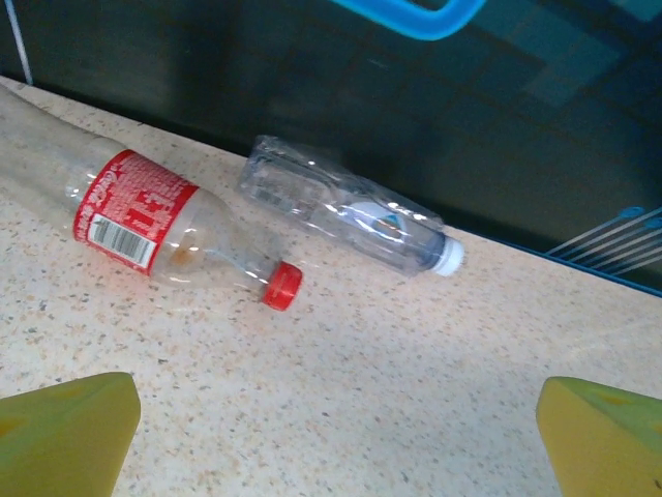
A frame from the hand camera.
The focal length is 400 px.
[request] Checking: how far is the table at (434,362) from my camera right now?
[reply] 0.320 metres
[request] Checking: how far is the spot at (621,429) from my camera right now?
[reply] 0.067 metres
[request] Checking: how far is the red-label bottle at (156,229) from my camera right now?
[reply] 0.213 metres
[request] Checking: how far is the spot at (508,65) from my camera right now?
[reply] 0.248 metres
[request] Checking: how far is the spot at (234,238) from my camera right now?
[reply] 0.243 metres
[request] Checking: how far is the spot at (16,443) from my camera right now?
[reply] 0.061 metres
